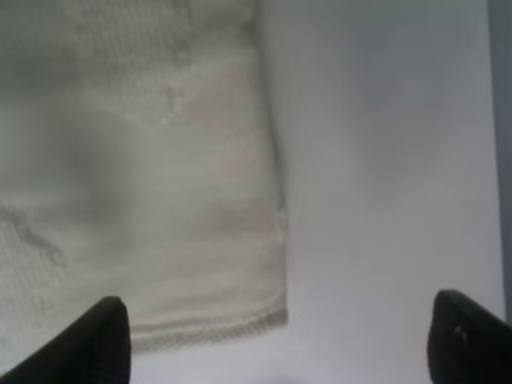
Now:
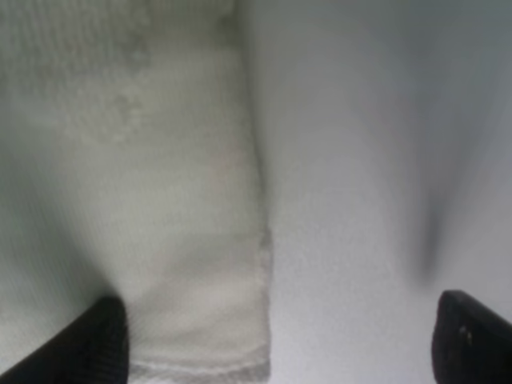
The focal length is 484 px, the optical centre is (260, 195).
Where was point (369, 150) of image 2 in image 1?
[354, 137]
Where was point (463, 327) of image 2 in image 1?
on the gripper
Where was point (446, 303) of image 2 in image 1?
on the gripper
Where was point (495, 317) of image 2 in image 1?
on the gripper
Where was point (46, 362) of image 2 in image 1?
on the gripper
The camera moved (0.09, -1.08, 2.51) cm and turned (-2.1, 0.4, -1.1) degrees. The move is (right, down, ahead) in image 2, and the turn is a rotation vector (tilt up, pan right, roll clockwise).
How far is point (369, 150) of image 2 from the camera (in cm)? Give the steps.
Same point in image 1: (354, 137)
Lens distortion: small
With the camera's turn undone = (354, 137) rotated by (2.1, -0.4, 1.1) degrees = (352, 121)
Disparity in y = 121 - 150 = -29 px
Pixels from centre = 121 - 195 = -74 px
Depth = (focal length * move down - pixels from centre * move ahead) / disparity = (484 * (-1.08) - (-74) * 2.51) / (-29) = (-522.72 - (-185.74)) / (-29) = -336.98 / (-29) = 11.6 cm
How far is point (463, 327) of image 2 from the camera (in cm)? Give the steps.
Same point in image 1: it moves with the camera, so can't triangulate
Depth by eye ≈ 10.5 cm
